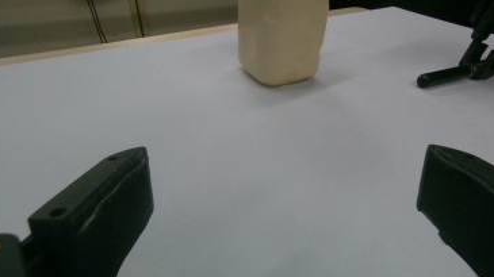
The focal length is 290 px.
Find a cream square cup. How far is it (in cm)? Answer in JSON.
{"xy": [282, 2], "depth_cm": 27.7}
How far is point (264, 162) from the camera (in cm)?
23.7
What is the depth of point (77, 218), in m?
0.06
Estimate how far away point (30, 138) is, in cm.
24.9
